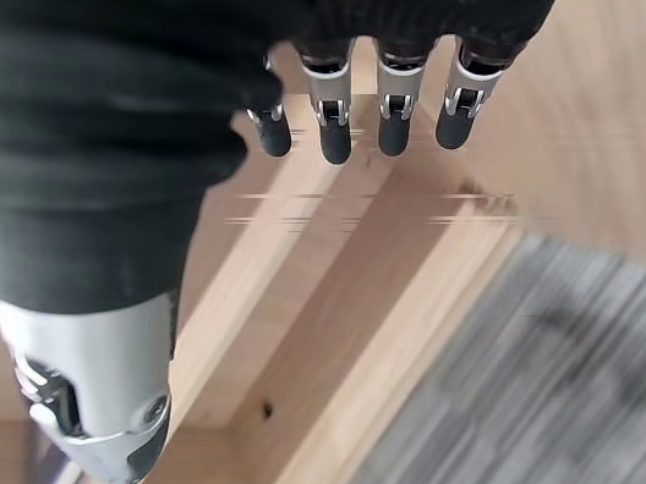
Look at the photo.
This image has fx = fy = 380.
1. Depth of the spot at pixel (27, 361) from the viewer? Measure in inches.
2.4 inches
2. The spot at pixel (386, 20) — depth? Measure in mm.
76 millimeters
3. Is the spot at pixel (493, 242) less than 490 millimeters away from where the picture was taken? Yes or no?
No
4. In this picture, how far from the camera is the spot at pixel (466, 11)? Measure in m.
0.075 meters
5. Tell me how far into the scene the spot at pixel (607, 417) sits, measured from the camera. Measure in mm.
563 millimeters
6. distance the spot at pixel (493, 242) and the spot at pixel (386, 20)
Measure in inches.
26.6 inches
